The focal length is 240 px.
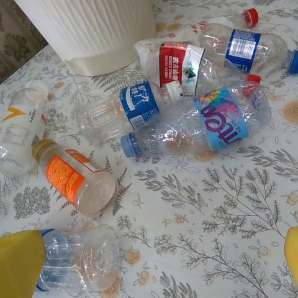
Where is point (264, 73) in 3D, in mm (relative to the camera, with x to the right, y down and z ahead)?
(179, -117, 363)

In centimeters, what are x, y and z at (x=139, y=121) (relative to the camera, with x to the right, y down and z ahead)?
(-1.3, -3.9, 35.5)

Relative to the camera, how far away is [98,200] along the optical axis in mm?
301

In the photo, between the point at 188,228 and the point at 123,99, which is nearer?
the point at 188,228

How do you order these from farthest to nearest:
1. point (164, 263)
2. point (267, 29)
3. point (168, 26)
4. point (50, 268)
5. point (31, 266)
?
1. point (168, 26)
2. point (267, 29)
3. point (164, 263)
4. point (50, 268)
5. point (31, 266)

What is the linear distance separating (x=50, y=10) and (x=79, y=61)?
0.357ft

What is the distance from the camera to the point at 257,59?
0.346 meters

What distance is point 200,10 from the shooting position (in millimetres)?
529

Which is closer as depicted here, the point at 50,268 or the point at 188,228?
the point at 50,268

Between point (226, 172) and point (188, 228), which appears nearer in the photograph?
point (188, 228)

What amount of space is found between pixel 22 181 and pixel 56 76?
0.854 ft

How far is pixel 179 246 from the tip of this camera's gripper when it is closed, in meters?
0.197

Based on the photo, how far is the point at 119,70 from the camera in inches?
19.41

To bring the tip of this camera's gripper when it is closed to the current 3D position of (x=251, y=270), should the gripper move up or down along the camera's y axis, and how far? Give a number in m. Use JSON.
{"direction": "down", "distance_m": 0.087}

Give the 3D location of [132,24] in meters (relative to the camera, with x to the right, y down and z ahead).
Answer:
(-0.028, -0.225, 0.439)

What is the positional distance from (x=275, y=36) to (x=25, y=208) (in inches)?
17.63

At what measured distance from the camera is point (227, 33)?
35.6cm

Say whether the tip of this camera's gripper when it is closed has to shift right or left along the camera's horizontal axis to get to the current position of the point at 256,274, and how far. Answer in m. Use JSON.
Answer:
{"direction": "right", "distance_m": 0.101}

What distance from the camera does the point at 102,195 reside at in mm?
303

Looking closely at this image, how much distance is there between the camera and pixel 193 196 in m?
0.300

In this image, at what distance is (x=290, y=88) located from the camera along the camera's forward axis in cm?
34.5

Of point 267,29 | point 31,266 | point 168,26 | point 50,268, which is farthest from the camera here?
point 168,26

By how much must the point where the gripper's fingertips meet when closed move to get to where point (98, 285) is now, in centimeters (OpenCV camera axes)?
(-5.6, 10.0, 14.8)

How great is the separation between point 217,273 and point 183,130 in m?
0.164

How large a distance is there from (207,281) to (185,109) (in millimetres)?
203

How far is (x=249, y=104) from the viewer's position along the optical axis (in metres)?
0.290

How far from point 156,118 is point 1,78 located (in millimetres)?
546
